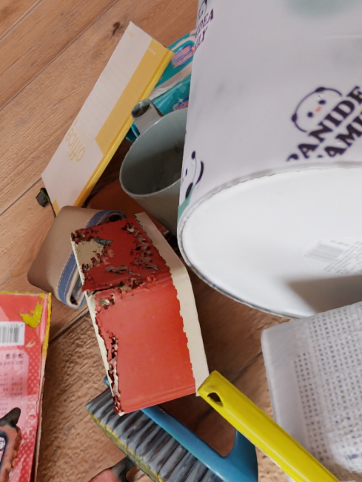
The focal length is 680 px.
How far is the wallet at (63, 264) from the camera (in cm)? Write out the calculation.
Endpoints: (114, 210), (68, 307)
Real size: about 9.7 cm
Apparent size = sqrt((114 - 68)^2 + (307 - 210)^2) = 107 px
Distance = focal length * real size / apparent size = 680 * 9.7 / 107 = 61.6 cm
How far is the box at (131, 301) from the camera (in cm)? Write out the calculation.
Endpoints: (119, 219), (167, 401)
Real size: about 13.0 cm
Apparent size = sqrt((167 - 119)^2 + (401 - 219)^2) = 188 px
Distance = focal length * real size / apparent size = 680 * 13.0 / 188 = 47.0 cm
